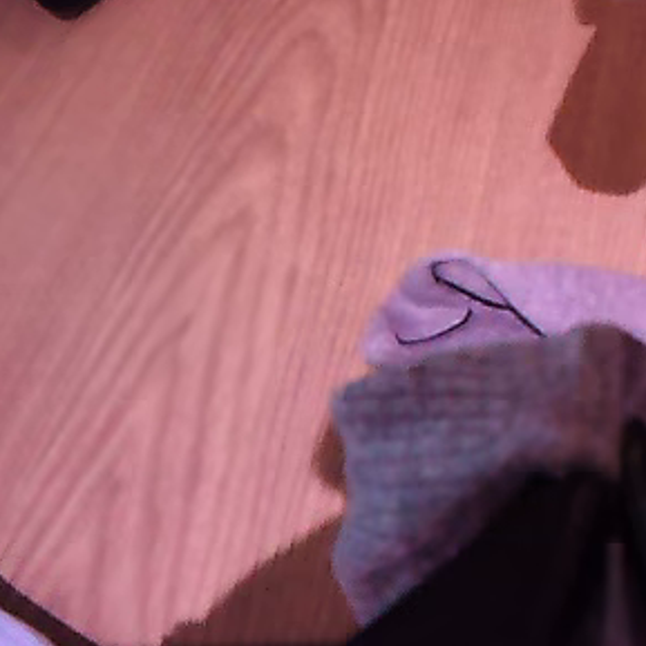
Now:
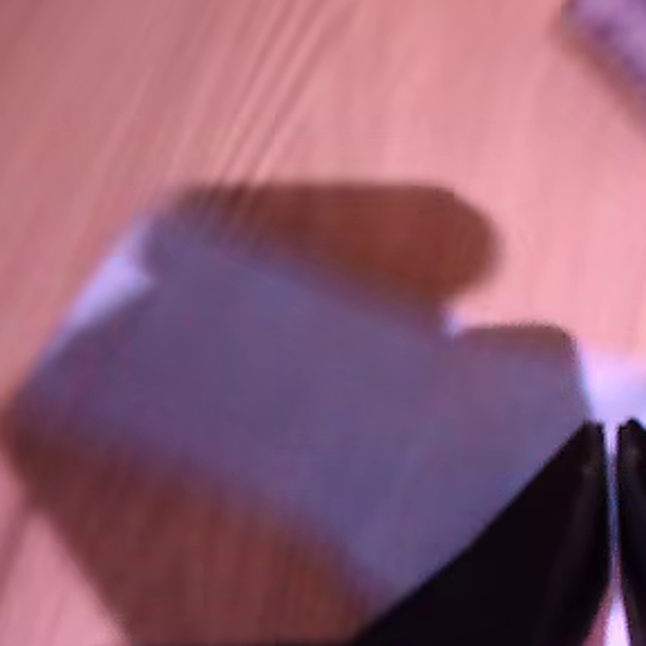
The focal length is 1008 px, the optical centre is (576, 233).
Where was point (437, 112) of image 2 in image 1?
[262, 442]
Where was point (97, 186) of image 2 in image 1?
out of view
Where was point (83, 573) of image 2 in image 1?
out of view
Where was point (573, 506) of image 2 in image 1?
on the gripper
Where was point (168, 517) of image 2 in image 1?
out of view
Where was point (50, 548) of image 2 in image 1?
out of view
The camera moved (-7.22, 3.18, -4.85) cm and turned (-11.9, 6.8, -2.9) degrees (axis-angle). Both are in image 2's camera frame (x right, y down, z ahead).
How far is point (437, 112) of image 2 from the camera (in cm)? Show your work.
Same point in image 1: (262, 442)
Lens distortion: small
With the camera's turn undone = (262, 442) rotated by (11.9, -6.8, 2.9) degrees = (127, 215)
Disparity in x = 127 - 437 = -310 px
Pixels from centre = 127 - 576 = -449 px
Depth = (focal length * move right - pixels from centre * move ahead) / disparity = (1008 * (-7.22) - (-449) * (-4.85)) / (-310) = (-7277.76 - 2177.65) / (-310) = -9455.41 / (-310) = 30.5 cm
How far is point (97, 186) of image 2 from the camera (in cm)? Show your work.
Same point in image 1: out of view, so can't triangulate
Estimated depth ~ 30.2 cm
